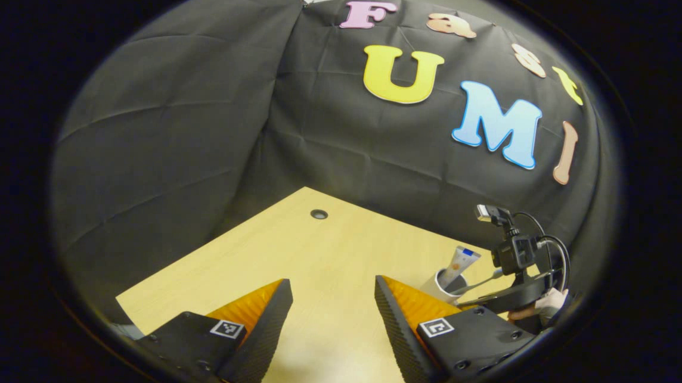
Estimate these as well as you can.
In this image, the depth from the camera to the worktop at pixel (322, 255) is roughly 47 cm.
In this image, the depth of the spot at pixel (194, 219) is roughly 64 cm.
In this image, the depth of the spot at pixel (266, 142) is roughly 98 cm.
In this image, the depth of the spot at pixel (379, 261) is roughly 49 cm.
